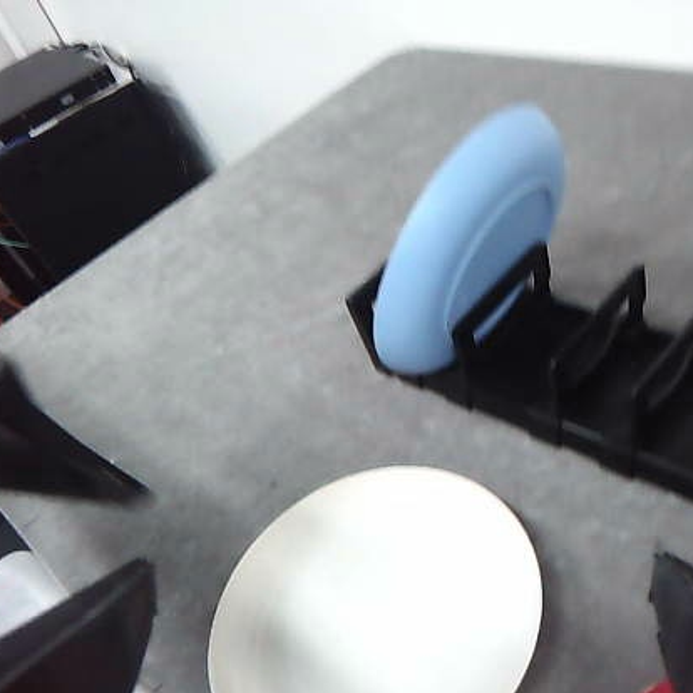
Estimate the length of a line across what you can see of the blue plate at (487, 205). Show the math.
Physical span ≈ 18.1 cm
Edge pixels: (376, 352), (553, 127)
Span in the image = √((553 - 376)² + (352 - 127)²) = 286 px
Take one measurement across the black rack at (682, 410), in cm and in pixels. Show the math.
Physical span ≈ 12.8 cm
Edge pixels: (561, 444), (637, 267)
Span in the image = √((637 - 561)² + (444 - 267)²) = 193 px
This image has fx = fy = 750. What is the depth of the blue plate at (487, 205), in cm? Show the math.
Distance from the camera = focal length × physical span / span in the image = 750 × 18.1 / 286 = 47.5 cm
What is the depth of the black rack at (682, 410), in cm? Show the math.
Distance from the camera = focal length × physical span / span in the image = 750 × 12.8 / 193 = 49.7 cm
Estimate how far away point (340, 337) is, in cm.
65.8
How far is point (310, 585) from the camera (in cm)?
48.8
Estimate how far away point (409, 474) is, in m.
0.50
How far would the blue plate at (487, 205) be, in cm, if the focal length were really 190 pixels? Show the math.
Distance from the camera = focal length × physical span / span in the image = 190 × 18.1 / 286 = 12.0 cm
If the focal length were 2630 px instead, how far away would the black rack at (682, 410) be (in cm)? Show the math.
Distance from the camera = focal length × physical span / span in the image = 2630 × 12.8 / 193 = 174.4 cm
